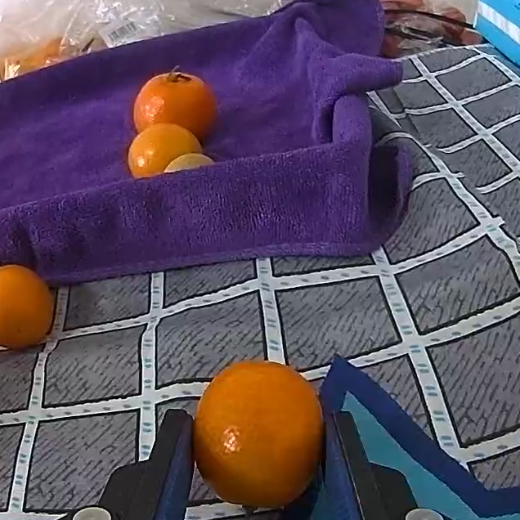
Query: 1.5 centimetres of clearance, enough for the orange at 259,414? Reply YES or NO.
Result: NO
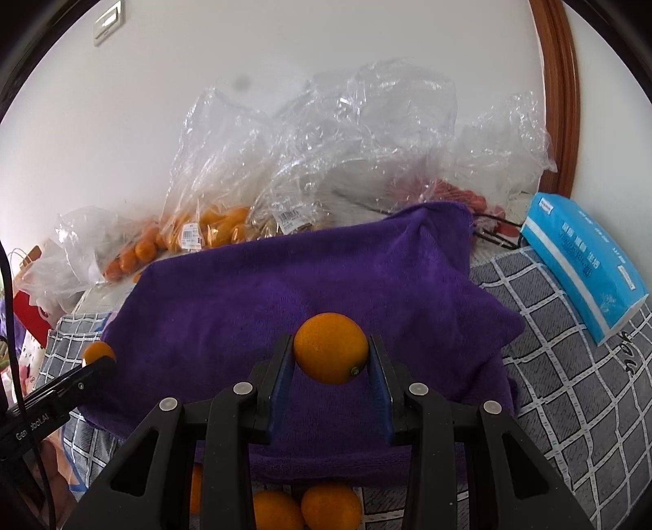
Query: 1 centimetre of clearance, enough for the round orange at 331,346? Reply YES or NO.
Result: NO
